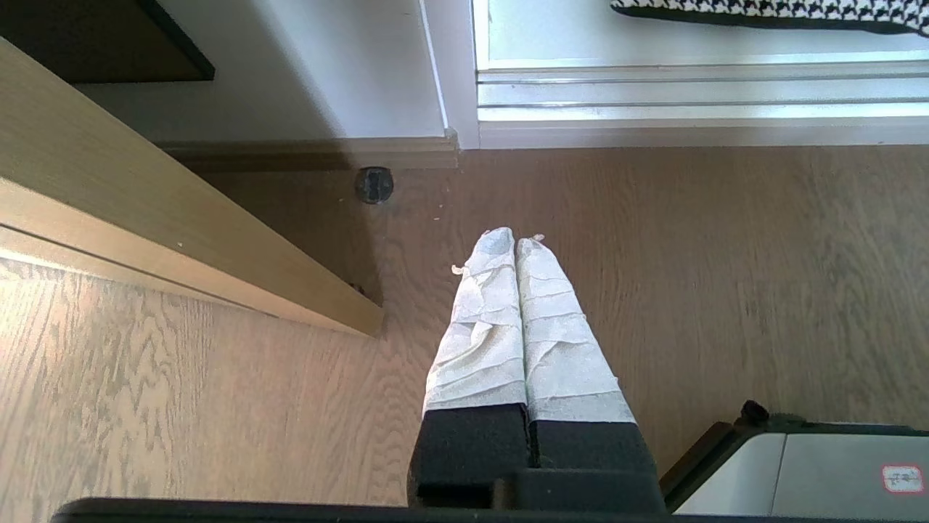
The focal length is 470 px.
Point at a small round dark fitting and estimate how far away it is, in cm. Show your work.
Pixel: (375, 184)
Edge pixels: (355, 185), (393, 185)
Span in the image = 393 - 355 = 38 px
Actual span ≈ 6.1 cm
Depth = focal length * actual span / span in the image = 470 * 6.1 / 38 = 75.4 cm
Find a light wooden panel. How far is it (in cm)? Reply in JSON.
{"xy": [168, 232], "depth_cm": 24.7}
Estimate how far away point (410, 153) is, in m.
0.735
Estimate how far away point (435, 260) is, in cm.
73.1
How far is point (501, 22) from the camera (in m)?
0.742
